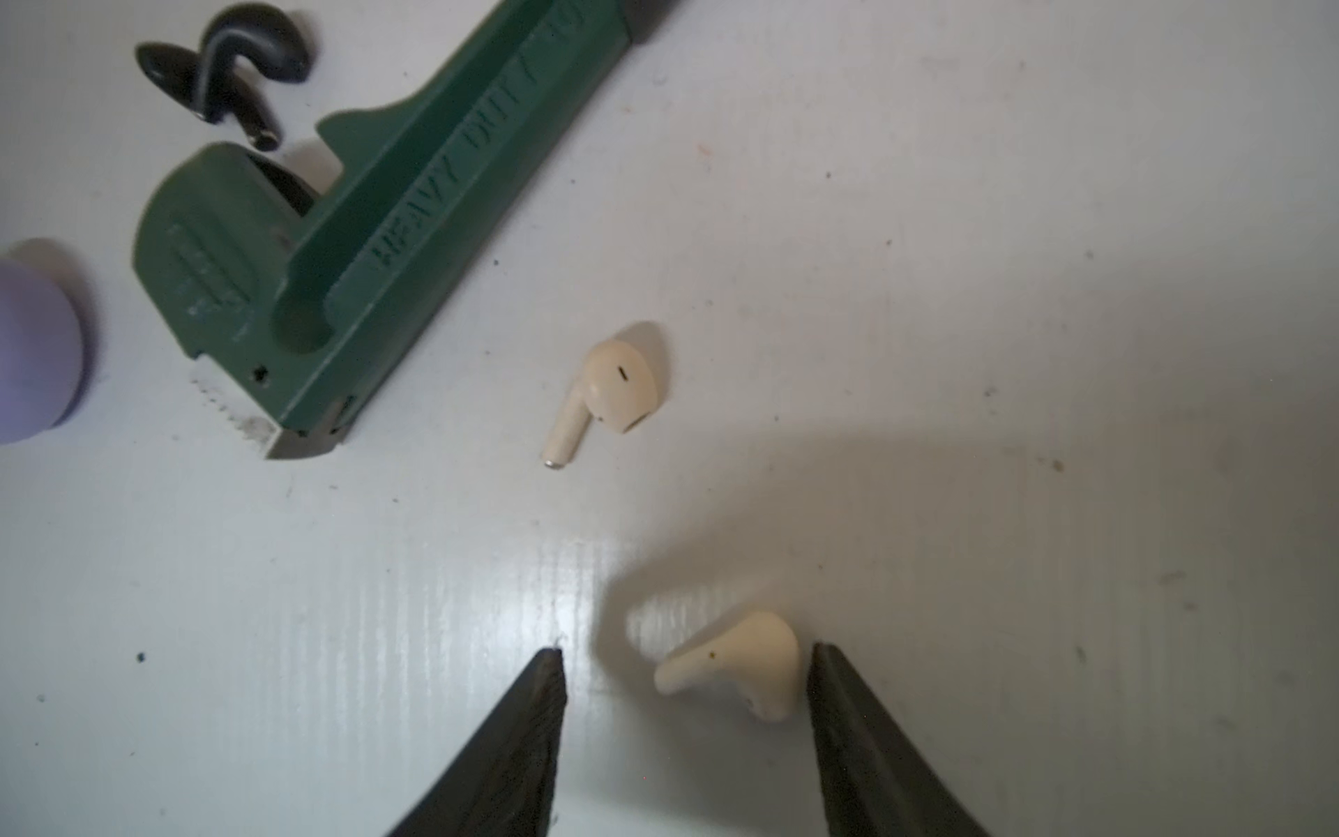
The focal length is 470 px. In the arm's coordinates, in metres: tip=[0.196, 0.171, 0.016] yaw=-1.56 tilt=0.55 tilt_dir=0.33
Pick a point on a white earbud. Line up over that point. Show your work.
White earbud: at (616, 393)
Spot straight below the gripper: (687, 657)
Gap right in the image ≈ -0.012 m
Gap up in the image ≈ 0.052 m
Image right, in the arm's axes = (cos(yaw), sin(yaw)) = (cos(-1.56), sin(-1.56)) = (0.011, -1.000)
Image up, in the arm's axes = (-sin(yaw), cos(yaw)) = (1.000, 0.011)
Move = gap right * image right + gap up * image up = -0.012 * (0.011, -1.000) + 0.052 * (1.000, 0.011) = (0.052, 0.013) m
New position = tip + move = (0.196, 0.171) + (0.052, 0.013) = (0.248, 0.184) m
Length of the move = sqrt(0.052^2 + 0.013^2) = 0.054 m
Lined up already (within 0.02 m)? 0.054 >= 0.02, so no
